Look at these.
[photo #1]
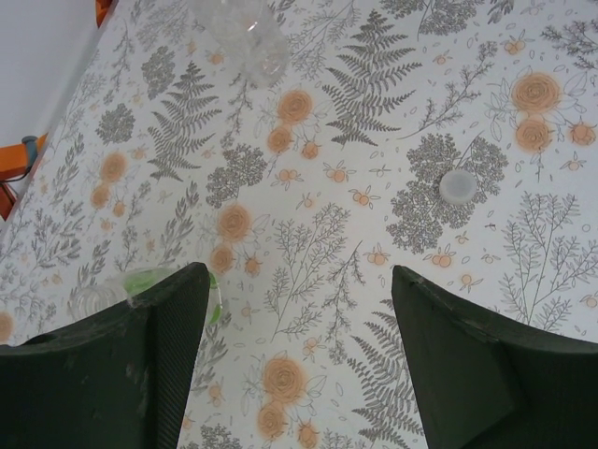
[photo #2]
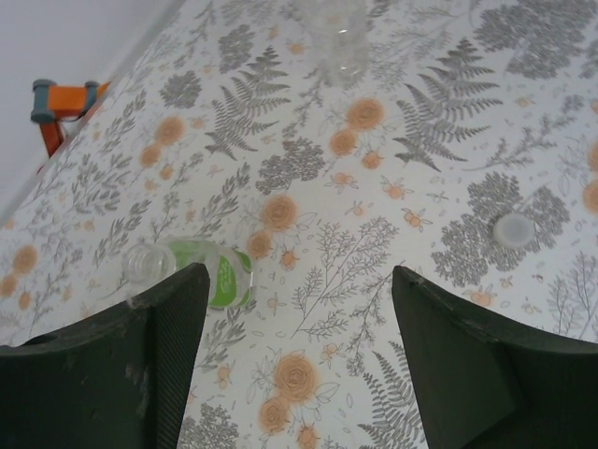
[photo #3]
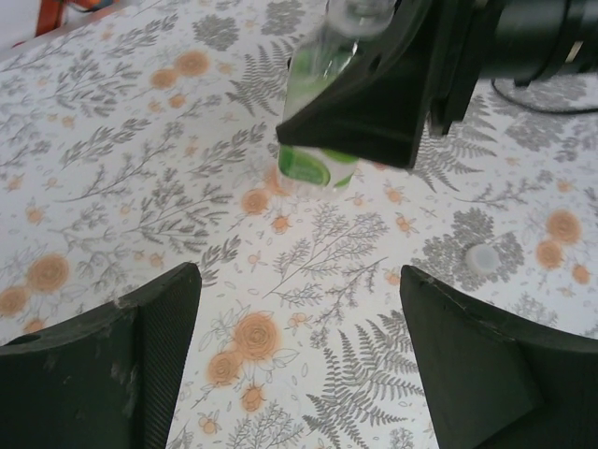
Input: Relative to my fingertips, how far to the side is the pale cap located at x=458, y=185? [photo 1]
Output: Right by 0.146 m.
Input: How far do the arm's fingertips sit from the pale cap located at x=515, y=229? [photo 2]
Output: 0.269 m.
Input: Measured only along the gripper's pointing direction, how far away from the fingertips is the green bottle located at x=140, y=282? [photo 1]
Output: 0.073 m.
